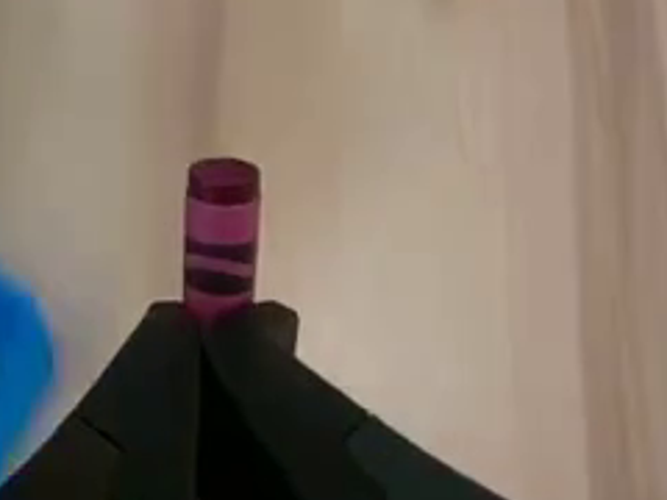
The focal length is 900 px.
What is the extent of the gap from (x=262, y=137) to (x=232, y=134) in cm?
1.1

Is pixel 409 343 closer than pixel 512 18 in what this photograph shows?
Yes

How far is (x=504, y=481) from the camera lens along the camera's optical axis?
0.28m

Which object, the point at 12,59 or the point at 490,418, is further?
the point at 12,59

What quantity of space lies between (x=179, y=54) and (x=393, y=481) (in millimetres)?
276

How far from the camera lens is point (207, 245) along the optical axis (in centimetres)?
10.3

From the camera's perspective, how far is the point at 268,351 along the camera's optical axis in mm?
92

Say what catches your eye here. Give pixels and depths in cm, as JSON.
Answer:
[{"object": "magenta crayon", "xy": [220, 226], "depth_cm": 10.3}]

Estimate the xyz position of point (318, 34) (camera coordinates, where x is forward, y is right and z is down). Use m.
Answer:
(0.318, -0.006, -0.075)

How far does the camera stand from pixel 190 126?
0.32 meters

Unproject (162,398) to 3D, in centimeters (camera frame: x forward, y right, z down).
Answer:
(7.8, -1.5, 1.3)

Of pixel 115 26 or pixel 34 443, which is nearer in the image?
pixel 34 443

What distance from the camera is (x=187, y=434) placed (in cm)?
7.2

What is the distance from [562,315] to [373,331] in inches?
2.12

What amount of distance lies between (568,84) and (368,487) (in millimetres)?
257

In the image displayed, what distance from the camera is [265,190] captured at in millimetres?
307

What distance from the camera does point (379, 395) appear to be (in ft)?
0.94

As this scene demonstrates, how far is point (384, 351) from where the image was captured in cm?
29.1
